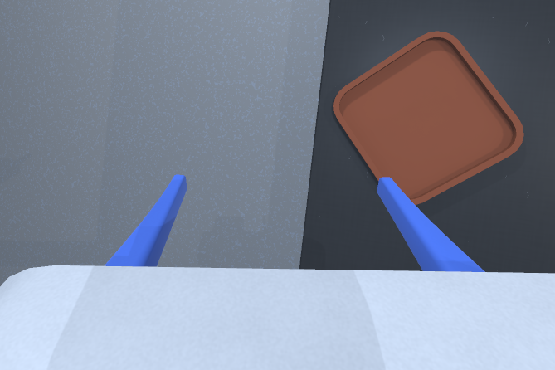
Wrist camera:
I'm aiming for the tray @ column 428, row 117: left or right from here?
right
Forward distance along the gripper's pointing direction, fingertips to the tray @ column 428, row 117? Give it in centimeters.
22.6 cm
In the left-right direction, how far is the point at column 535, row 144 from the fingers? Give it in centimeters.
28.9 cm to the right
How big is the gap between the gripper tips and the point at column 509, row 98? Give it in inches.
13.6 in
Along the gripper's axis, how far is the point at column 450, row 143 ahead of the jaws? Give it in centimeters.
20.8 cm
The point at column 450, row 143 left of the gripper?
no
